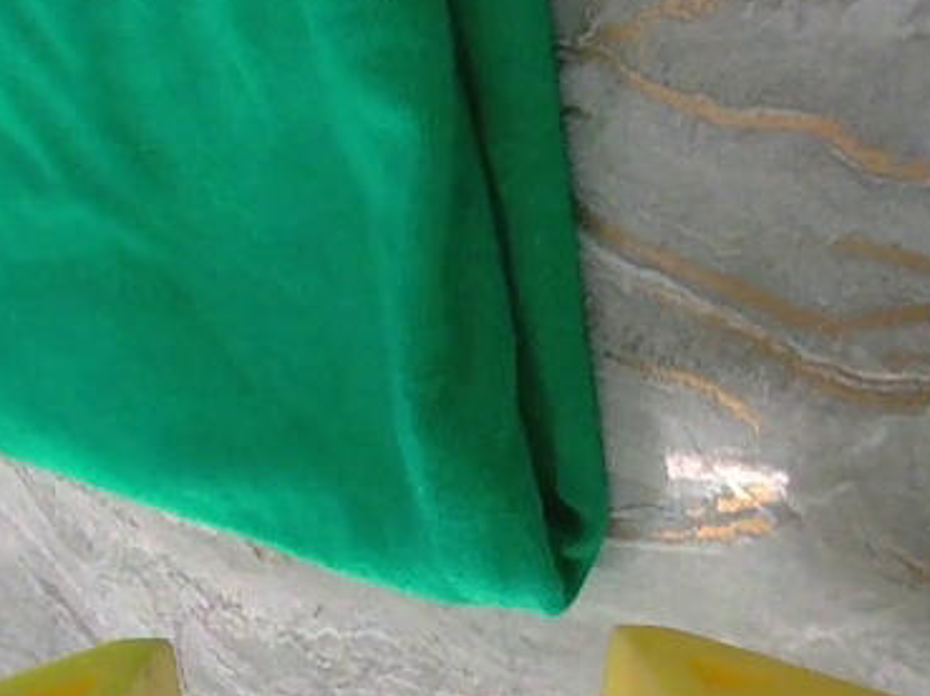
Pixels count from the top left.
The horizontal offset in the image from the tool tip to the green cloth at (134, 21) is 3.4 cm left.
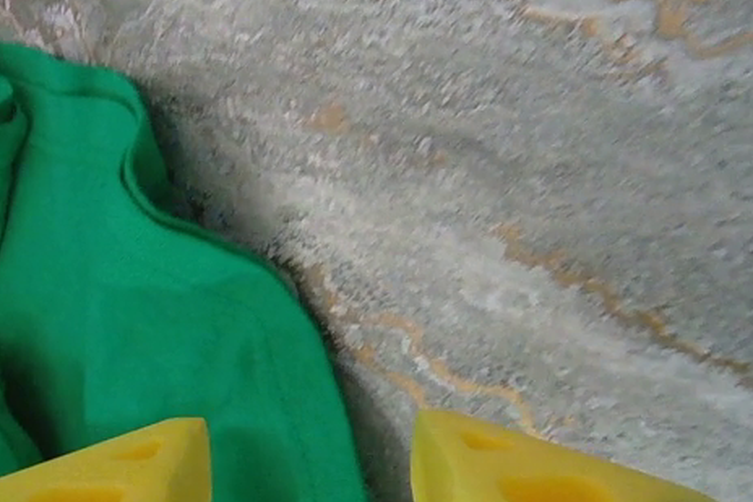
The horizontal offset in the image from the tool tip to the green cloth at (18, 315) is 9.7 cm left.
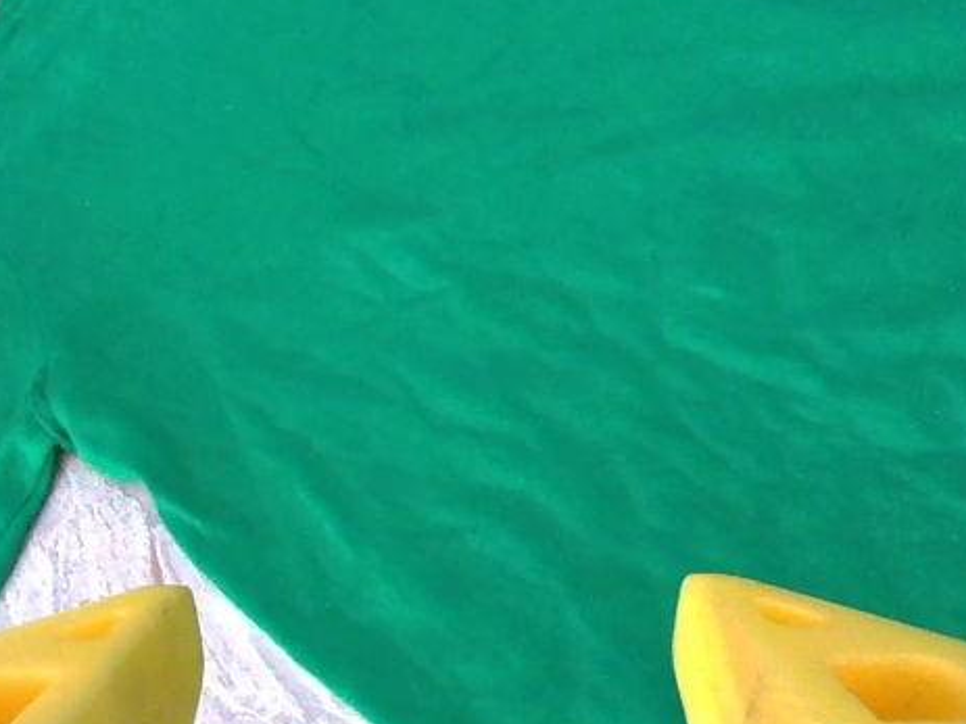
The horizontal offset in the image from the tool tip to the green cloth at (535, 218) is 3.1 cm right.
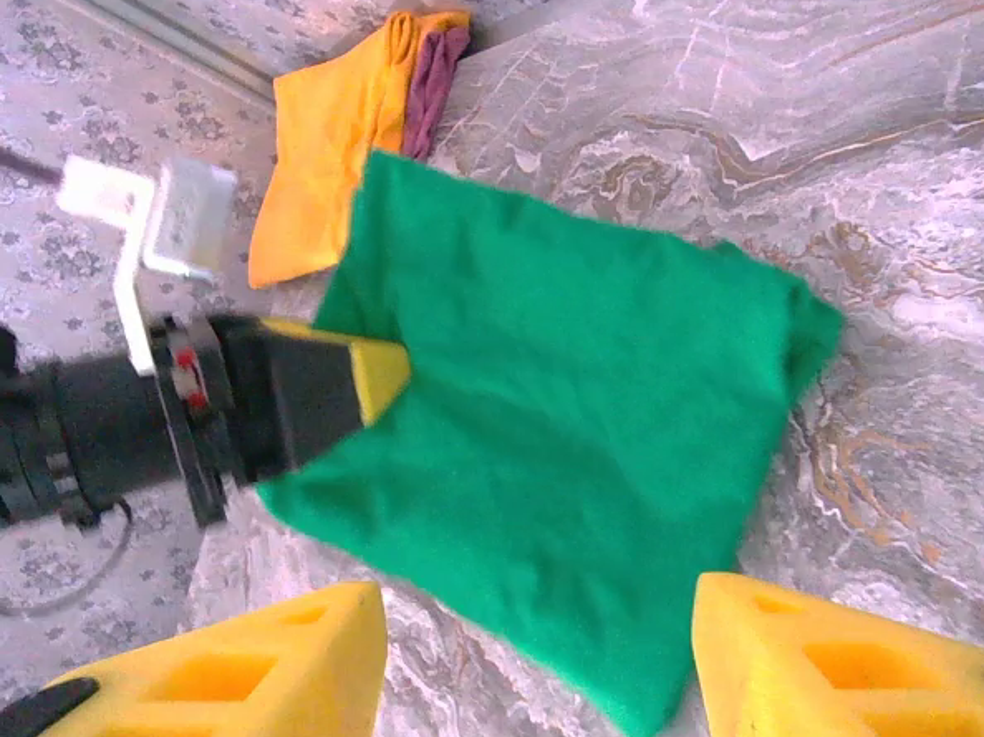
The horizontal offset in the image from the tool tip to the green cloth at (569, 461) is 1.5 cm right.
